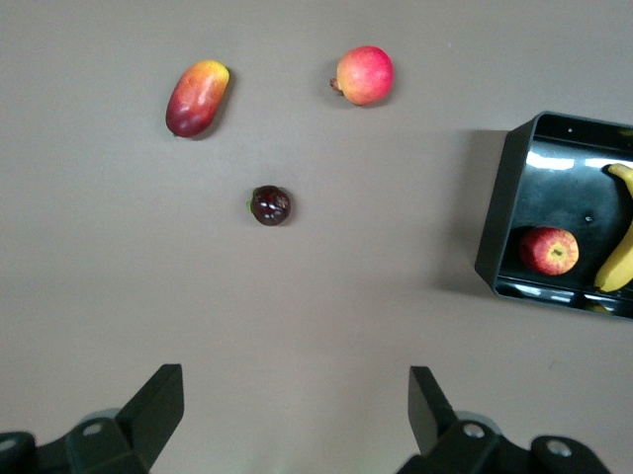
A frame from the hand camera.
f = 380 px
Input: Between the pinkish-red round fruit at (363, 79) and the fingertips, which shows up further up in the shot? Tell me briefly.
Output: In the shot, the pinkish-red round fruit at (363, 79) appears further up.
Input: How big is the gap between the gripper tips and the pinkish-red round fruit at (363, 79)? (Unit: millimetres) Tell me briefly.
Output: 442 mm in a straight line.
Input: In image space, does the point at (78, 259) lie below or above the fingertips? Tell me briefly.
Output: The point at (78, 259) appears above the fingertips in the image.
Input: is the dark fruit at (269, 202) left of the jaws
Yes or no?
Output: yes
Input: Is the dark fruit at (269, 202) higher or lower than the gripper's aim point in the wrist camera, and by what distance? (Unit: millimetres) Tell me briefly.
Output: Jog 83 mm up.
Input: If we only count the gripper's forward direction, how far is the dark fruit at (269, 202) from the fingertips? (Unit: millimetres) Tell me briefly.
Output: 399 mm along the approach axis.
